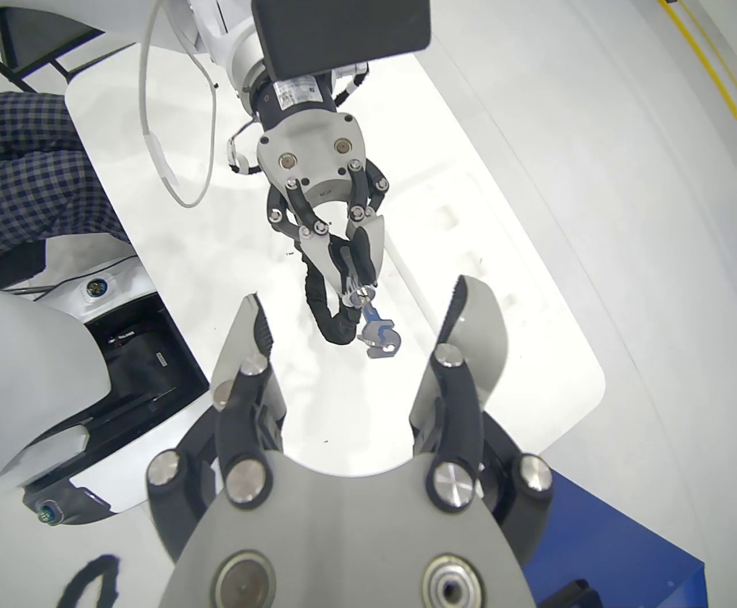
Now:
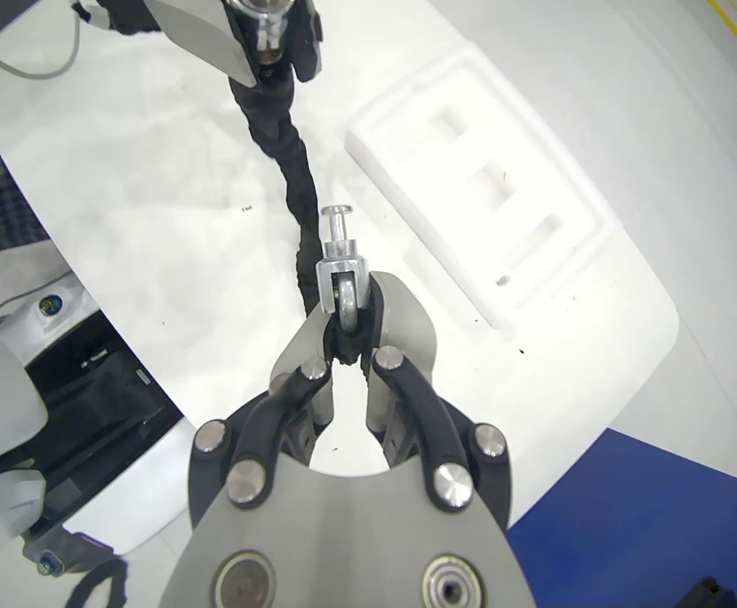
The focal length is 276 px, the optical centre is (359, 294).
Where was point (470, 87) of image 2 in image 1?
[468, 191]
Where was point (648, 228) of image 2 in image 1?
[622, 295]
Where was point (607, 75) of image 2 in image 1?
[608, 153]
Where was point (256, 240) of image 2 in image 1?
[293, 278]
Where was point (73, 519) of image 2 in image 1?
[79, 475]
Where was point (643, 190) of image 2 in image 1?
[623, 261]
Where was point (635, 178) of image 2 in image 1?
[618, 249]
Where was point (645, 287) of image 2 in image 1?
[580, 356]
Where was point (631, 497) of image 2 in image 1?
hidden
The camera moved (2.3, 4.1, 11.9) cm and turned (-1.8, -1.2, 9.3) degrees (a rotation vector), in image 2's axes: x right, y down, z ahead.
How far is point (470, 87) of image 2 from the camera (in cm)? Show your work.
Same point in image 1: (468, 191)
Lens distortion: too large to triangulate
Estimated depth ≈ 32.4 cm
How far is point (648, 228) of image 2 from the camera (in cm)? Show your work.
Same point in image 1: (622, 295)
Lens distortion: too large to triangulate
Estimated depth ≈ 103.6 cm
